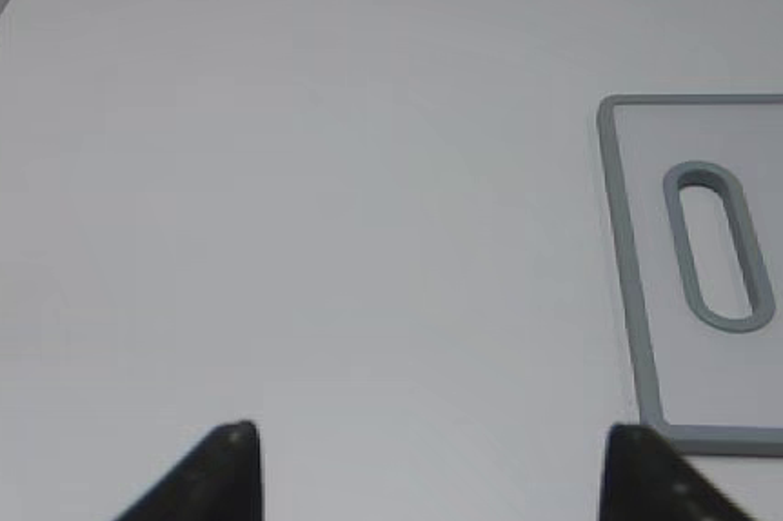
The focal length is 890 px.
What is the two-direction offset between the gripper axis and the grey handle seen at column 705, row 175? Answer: Move 0.151 m right and 0.056 m down.
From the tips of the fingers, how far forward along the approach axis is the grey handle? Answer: 0.360 m in the pointing direction.
